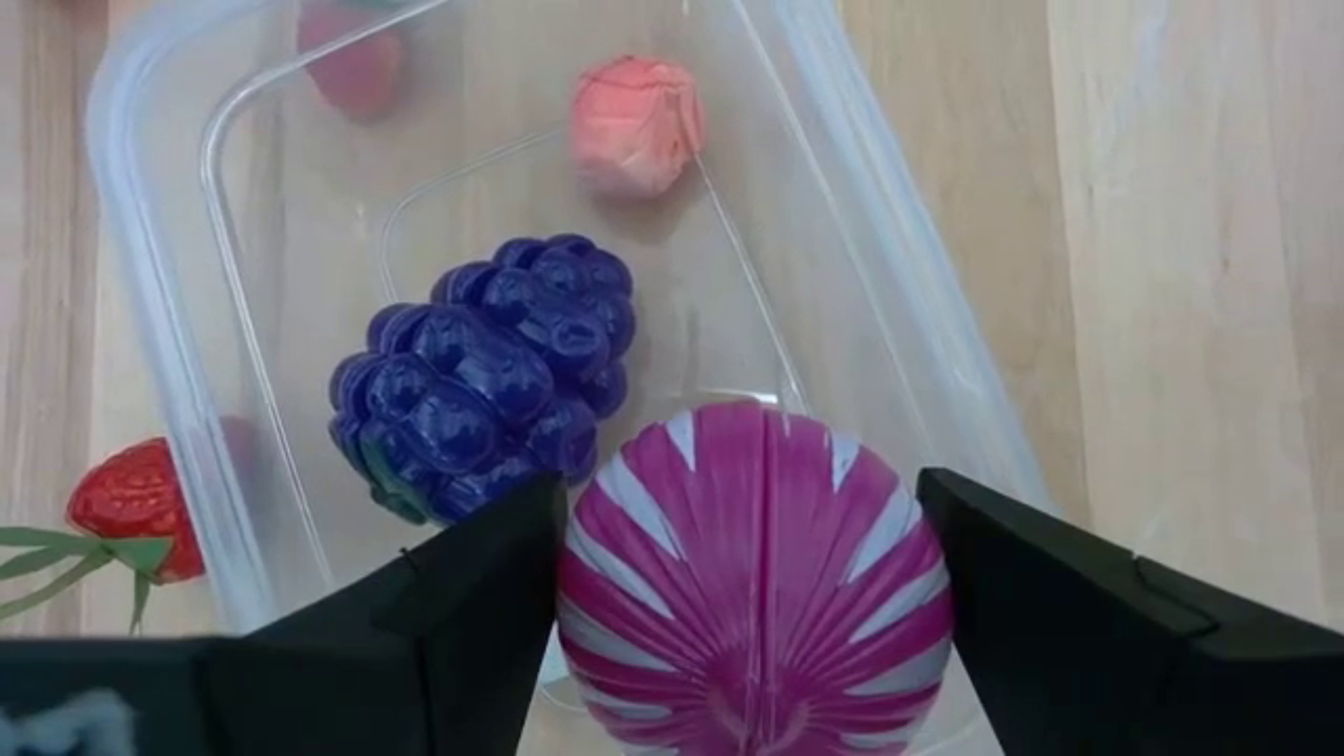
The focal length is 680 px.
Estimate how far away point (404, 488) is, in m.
0.114
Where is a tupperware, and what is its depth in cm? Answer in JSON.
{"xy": [297, 213], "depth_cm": 16.5}
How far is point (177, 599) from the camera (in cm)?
15.8
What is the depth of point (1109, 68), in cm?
15.6
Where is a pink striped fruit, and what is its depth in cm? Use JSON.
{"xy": [759, 599], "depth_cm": 7.9}
